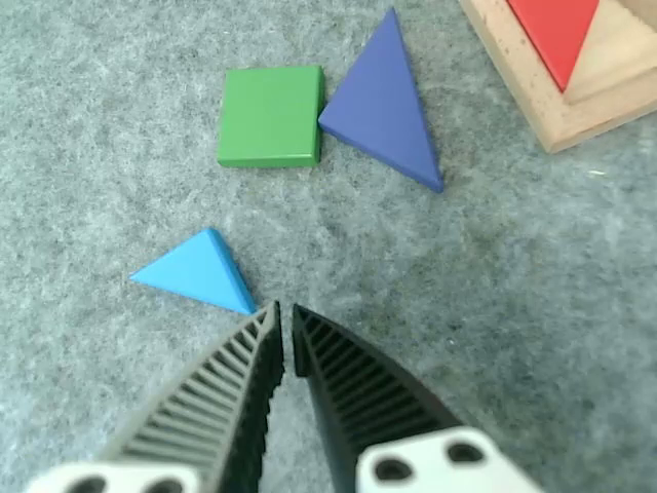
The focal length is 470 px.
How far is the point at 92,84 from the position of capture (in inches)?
7.24

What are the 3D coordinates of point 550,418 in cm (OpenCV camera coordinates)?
(6.5, 5.0, 13.1)

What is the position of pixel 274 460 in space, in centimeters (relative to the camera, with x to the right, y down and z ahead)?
(-1.3, 6.7, 14.4)

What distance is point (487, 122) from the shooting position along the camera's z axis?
0.152 m

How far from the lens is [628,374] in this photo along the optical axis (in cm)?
13.0

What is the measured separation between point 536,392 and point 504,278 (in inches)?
1.30

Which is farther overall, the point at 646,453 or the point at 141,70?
the point at 141,70

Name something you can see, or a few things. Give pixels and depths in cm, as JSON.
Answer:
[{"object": "light blue triangle", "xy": [195, 272], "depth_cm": 15.2}]

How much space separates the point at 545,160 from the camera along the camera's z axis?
0.147 metres

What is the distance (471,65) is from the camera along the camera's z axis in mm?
159

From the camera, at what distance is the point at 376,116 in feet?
0.506

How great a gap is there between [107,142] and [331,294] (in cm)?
10.3

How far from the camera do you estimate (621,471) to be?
5.01 inches

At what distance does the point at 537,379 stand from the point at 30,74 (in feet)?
0.709

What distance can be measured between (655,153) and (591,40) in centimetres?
4.0

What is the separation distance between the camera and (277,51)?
0.574ft

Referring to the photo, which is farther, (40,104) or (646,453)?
(40,104)
